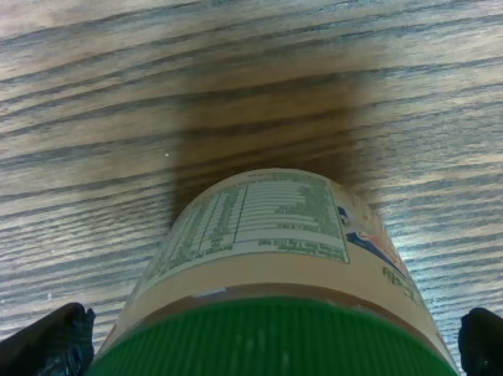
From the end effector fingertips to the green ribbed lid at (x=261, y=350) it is 2 inches.
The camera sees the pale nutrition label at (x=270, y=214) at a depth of 3 inches.
